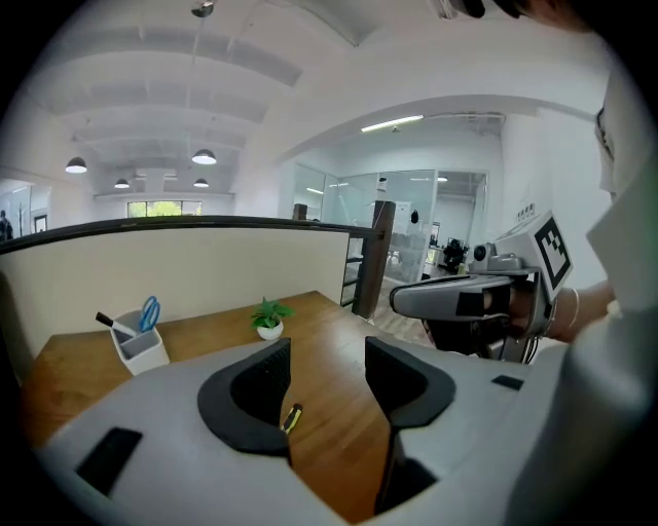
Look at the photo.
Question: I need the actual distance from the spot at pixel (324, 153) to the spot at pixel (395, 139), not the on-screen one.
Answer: 173 cm

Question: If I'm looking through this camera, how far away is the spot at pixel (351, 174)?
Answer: 359 cm

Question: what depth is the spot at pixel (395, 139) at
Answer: 263 cm

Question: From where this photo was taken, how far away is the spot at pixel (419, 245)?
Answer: 283 cm

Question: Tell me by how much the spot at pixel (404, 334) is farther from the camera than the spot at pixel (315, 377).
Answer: 128 cm

